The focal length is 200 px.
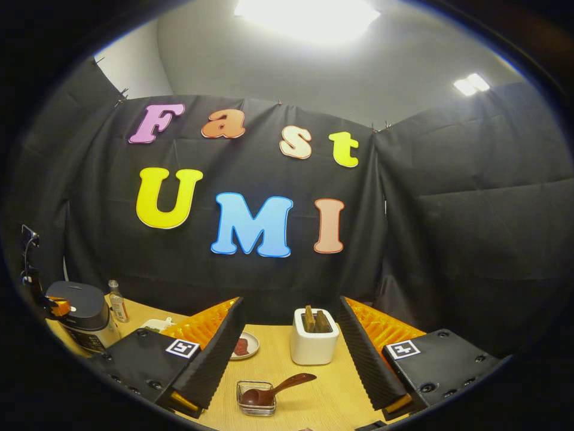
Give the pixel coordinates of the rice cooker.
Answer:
[80,316]

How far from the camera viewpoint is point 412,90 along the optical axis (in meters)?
1.517

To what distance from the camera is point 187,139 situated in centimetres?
82.7

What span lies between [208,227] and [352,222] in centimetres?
71.4

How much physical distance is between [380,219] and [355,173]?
0.334m

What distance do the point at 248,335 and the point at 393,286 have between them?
74.2 centimetres

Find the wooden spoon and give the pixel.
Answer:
(278,387)

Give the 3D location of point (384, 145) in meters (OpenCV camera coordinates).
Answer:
(0.646, -0.536, 1.095)

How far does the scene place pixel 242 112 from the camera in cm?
95.3

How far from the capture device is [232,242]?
81.5 centimetres

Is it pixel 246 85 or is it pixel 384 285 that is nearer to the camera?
pixel 384 285

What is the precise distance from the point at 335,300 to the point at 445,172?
913 millimetres

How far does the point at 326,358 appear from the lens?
40.3cm

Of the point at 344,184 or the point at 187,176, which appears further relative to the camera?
the point at 344,184

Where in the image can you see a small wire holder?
(258, 411)

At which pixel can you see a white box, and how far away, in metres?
[315,345], 0.403 metres

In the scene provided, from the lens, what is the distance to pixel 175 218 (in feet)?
2.471

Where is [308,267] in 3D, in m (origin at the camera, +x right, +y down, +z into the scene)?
(0.102, 0.276, 0.879)

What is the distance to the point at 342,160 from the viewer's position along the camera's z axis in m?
1.055

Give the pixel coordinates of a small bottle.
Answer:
(117, 302)

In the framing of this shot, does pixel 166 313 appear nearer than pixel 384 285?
Yes

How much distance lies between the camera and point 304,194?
0.946 meters
